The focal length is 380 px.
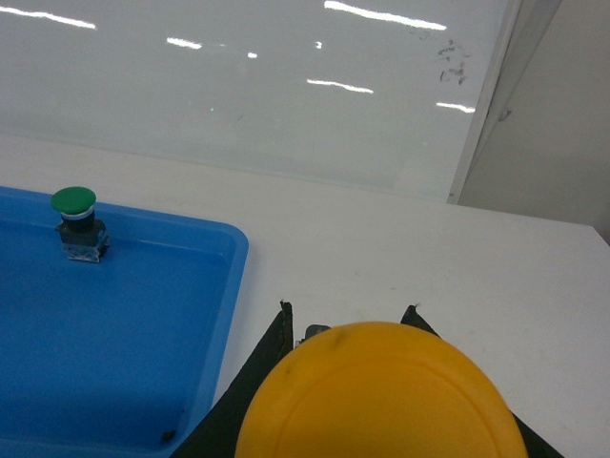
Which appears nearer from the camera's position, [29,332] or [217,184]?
[29,332]

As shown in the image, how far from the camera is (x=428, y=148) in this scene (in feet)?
2.00

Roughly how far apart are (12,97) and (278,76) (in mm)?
390

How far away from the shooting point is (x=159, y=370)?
328mm

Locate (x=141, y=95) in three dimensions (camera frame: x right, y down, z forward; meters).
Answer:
(-0.252, -0.208, 0.554)

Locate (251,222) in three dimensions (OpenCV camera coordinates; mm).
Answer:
(-81, -19, 501)

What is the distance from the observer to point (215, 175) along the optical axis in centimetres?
56.8

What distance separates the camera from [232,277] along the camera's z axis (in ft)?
1.26

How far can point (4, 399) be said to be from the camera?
29.1 centimetres

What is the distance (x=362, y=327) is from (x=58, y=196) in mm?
382

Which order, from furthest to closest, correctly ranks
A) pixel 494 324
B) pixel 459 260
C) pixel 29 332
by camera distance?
1. pixel 459 260
2. pixel 494 324
3. pixel 29 332

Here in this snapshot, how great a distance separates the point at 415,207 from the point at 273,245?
251 mm

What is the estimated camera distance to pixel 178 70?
0.54 metres

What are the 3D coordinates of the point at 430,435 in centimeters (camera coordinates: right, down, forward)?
(1.8, 3.1, 5.9)

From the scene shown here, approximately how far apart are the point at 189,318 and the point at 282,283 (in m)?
0.11

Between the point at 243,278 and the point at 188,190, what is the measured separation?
178mm

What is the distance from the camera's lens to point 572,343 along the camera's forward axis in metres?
0.45

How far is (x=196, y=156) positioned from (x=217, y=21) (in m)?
0.19

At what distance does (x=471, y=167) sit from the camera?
638 mm

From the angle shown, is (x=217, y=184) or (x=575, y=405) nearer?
(x=575, y=405)

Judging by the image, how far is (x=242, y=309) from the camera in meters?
0.40

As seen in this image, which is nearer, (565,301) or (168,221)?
(168,221)

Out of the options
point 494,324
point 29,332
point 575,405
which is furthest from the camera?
point 494,324
